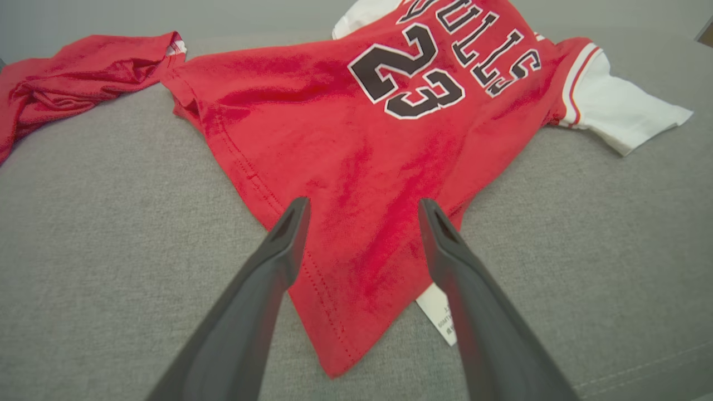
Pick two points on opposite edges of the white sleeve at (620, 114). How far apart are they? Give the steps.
Actual span ≈ 9.1 cm
Edges: (567, 78), (652, 136)
Span in the image = √((652 - 567)² + (136 - 78)²) = 103 px
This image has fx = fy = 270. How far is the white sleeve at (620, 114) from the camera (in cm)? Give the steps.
Depth = focal length · actual span / span in the image = 270 · 9.1 / 103 = 23.9 cm
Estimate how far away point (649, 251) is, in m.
0.174
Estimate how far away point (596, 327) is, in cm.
15.1
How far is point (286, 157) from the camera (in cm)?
20.9
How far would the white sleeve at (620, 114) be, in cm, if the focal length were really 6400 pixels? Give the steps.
Depth = focal length · actual span / span in the image = 6400 · 9.1 / 103 = 565.4 cm
